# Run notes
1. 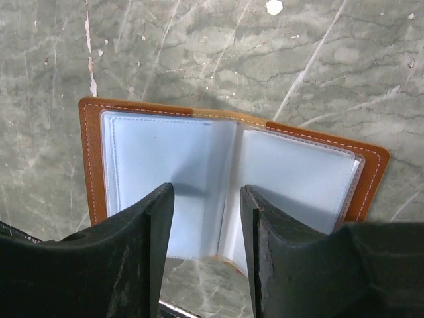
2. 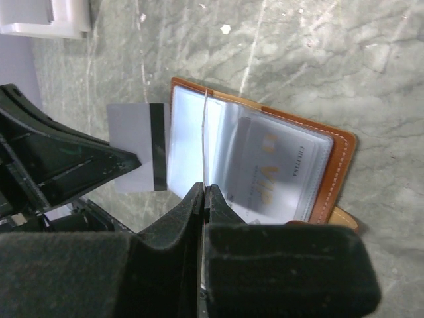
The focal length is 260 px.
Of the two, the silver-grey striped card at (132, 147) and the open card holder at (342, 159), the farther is the silver-grey striped card.
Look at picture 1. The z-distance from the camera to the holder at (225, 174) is 153 mm.
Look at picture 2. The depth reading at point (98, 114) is 373 mm.
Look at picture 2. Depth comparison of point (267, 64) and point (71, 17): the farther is point (71, 17).
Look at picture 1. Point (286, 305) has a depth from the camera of 66 mm.
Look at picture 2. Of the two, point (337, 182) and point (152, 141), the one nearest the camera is point (337, 182).
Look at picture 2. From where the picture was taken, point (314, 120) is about 143 mm away.
